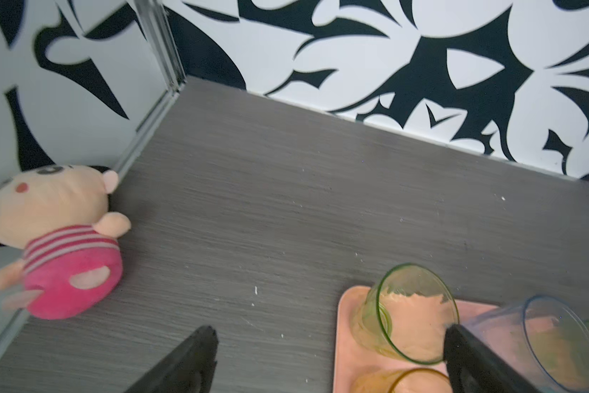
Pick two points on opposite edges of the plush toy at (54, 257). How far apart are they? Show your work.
Real size ≈ 16.9 cm
Edges: (54, 165), (54, 318)
Size in pixels = 318 - 165 = 153 px
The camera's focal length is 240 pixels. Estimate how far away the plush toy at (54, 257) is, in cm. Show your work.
Distance from the camera = focal length × real size / size in pixels = 240 × 16.9 / 153 = 26.5 cm
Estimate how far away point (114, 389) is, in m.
0.262
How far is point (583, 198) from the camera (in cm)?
58.6
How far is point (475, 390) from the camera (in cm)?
7.9
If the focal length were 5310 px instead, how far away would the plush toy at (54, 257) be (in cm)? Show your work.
Distance from the camera = focal length × real size / size in pixels = 5310 × 16.9 / 153 = 586.5 cm
